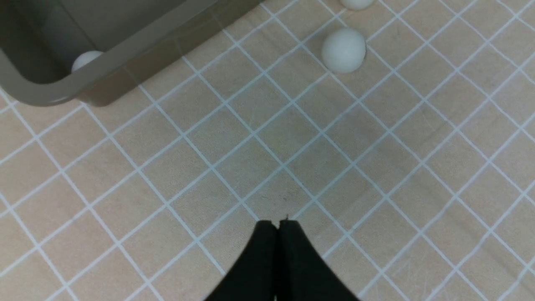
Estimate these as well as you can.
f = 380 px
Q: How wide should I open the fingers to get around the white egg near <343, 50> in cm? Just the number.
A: 3.8
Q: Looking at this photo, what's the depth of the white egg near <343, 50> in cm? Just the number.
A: 32.8
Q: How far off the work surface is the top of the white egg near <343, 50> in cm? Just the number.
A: 3.6
